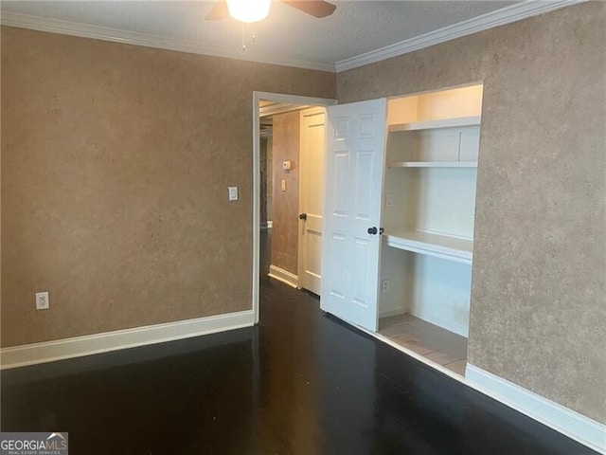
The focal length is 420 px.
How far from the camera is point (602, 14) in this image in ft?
7.35

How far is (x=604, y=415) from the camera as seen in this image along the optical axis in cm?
234

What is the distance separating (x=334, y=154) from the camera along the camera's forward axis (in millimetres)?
4191

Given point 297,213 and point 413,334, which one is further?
point 297,213

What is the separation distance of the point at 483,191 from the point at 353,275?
61.7 inches

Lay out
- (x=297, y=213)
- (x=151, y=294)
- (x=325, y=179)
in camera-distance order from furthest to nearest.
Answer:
(x=297, y=213) > (x=325, y=179) > (x=151, y=294)

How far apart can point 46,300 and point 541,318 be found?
348 cm

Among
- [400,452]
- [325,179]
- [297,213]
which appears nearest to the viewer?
[400,452]

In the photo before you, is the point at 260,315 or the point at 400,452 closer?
the point at 400,452

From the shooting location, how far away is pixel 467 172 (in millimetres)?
3717

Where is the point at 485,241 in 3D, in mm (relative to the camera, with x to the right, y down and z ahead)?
(1252, 94, 2910)

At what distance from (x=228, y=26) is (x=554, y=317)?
2898 millimetres

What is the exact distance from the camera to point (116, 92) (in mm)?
3305

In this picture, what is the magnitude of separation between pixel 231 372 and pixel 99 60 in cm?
256

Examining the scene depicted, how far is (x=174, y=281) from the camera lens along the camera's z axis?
147 inches

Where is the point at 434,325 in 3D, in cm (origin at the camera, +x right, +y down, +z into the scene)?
(128, 96, 414)

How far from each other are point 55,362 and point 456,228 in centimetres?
348

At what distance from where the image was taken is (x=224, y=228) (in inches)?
153

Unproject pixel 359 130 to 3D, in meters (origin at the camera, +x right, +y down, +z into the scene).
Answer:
(0.52, -0.89, 3.89)

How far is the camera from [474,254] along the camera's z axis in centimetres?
300

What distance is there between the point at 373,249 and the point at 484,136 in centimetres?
139

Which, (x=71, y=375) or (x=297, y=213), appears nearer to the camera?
(x=71, y=375)

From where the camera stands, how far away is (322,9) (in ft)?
6.88
